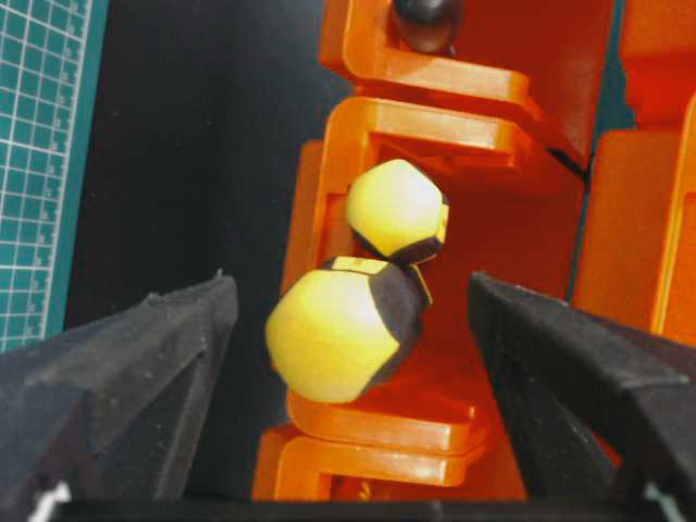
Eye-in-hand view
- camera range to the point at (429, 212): 18.1 cm
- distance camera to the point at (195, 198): 36.8 cm
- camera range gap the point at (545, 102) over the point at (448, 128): 9.1 cm
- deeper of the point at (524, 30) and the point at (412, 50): the point at (524, 30)
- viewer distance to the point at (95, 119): 29.9 cm
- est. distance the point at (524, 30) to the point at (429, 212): 17.3 cm
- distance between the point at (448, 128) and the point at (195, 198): 18.6 cm
